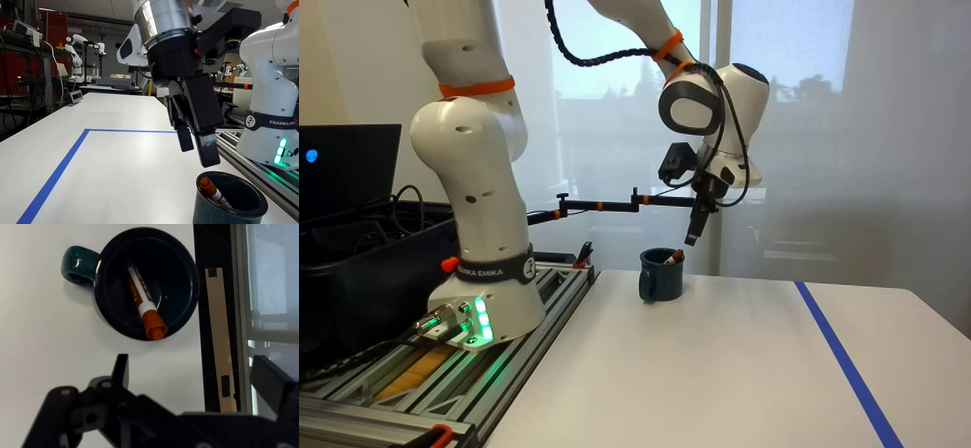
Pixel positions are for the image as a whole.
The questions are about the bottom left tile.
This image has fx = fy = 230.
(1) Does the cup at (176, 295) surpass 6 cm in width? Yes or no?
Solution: yes
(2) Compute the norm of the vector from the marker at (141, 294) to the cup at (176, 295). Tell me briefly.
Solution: The Euclidean distance from the marker at (141, 294) to the cup at (176, 295) measures 5.0 cm.
